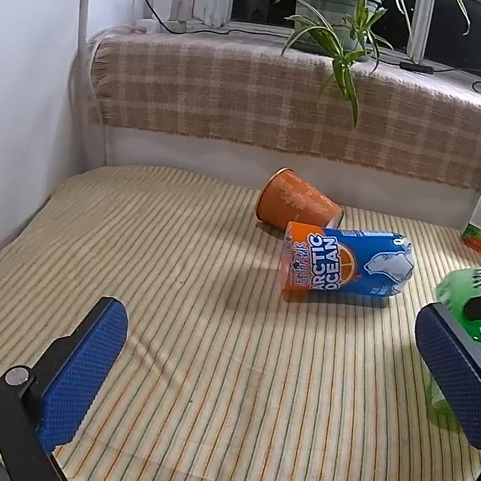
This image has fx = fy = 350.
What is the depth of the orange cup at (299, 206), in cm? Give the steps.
Real size ≈ 5.8 cm
Edge pixels: (283, 229), (314, 187)
Size in pixels = √((314 − 283)² + (229 − 187)²) = 52 px
Depth = focal length × real size ÷ size in pixels = 350 × 5.8 ÷ 52 = 39.0 cm
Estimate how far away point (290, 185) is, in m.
0.390
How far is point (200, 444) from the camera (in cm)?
18.9
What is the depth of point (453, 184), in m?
0.476
